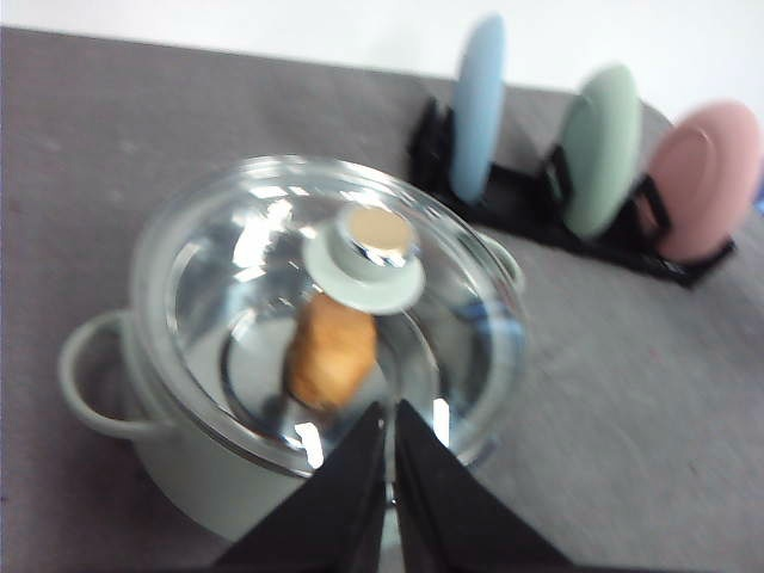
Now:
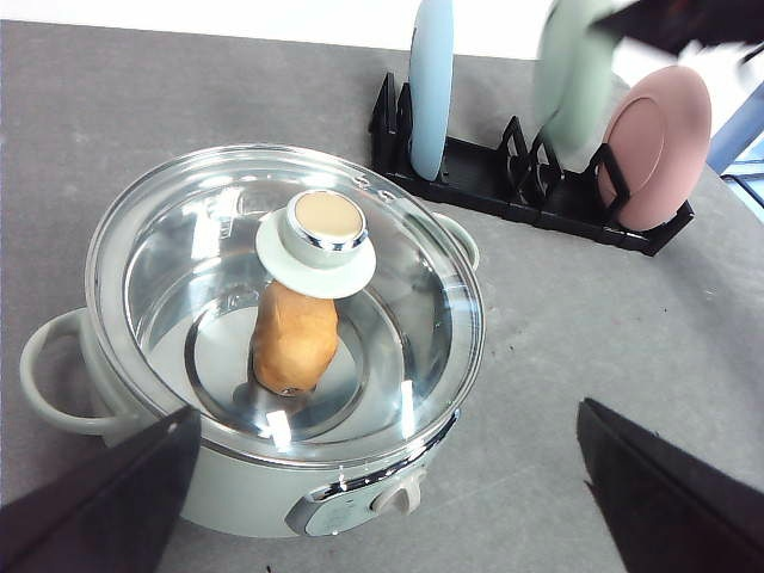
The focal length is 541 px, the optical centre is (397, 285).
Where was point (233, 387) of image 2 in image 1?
[263, 397]
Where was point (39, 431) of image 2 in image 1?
[73, 432]
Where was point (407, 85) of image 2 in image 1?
[452, 111]
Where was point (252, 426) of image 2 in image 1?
[280, 438]
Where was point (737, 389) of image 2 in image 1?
out of view
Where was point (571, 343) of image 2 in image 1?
[607, 374]
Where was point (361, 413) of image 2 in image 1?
hidden
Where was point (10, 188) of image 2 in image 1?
[58, 191]
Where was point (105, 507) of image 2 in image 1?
on the gripper
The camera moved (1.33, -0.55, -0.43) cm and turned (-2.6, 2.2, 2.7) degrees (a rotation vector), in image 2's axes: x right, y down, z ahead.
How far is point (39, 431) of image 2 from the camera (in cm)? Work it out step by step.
Same point in image 1: (73, 432)
Lens distortion: small
Corrected for the turn = (73, 432) rotated by (2.6, -2.2, -2.7) degrees = (55, 425)
Disparity in x = 55 − 39 = 16 px
Pixels from centre = 55 − 397 = -342 px
Depth = (focal length × move right − pixels from centre × move ahead) / disparity = (541 × 1.33 − (-342) × (-0.43)) / 16 = (719.53 − 147.06) / 16 = 572.47 / 16 = 35.8 cm
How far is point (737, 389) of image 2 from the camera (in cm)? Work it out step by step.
Same point in image 1: out of view, so can't triangulate
Depth by eye ≈ 62.9 cm
